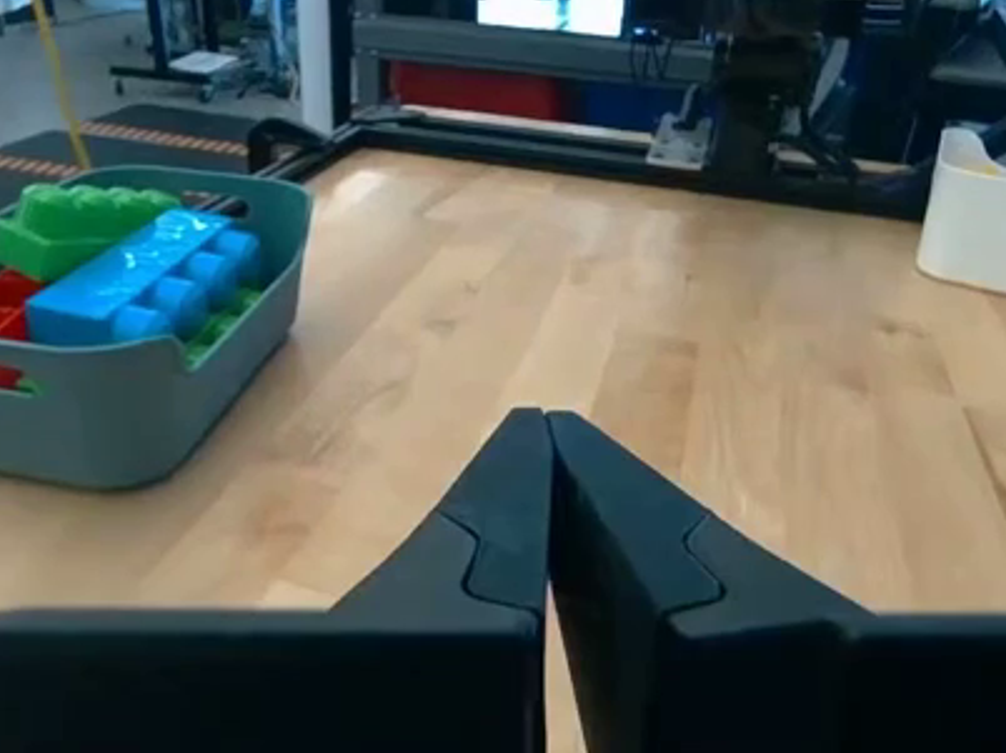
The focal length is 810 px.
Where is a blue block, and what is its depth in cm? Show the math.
Pixel: (136, 296)
Edges: (51, 285), (236, 268)
Span in the image = sqrt((236 - 51)**2 + (285 - 268)**2) = 186 px
Actual span ~ 8.8 cm
Distance from the camera = focal length * actual span / span in the image = 810 * 8.8 / 186 = 38.3 cm
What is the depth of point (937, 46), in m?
0.928
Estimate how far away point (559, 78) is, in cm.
239.9
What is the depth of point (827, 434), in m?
0.404
